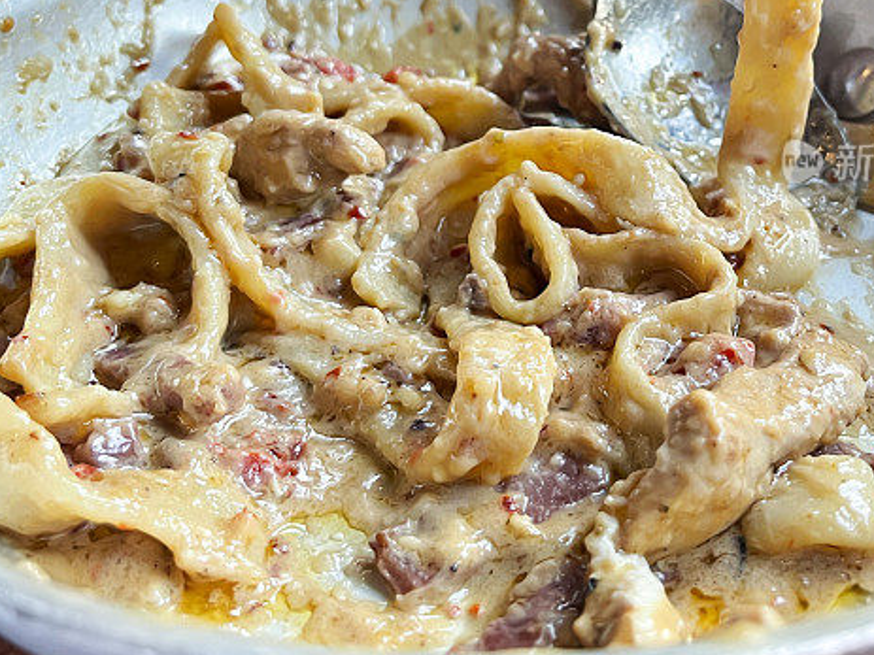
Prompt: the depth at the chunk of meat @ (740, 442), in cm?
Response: 32.4 centimeters from the camera.

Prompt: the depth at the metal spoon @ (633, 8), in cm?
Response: 42.8 centimeters from the camera.

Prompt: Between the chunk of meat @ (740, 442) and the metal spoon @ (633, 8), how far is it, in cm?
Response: I'd say 13.0 centimeters.

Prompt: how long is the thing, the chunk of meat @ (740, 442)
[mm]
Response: Estimated 47 millimeters.

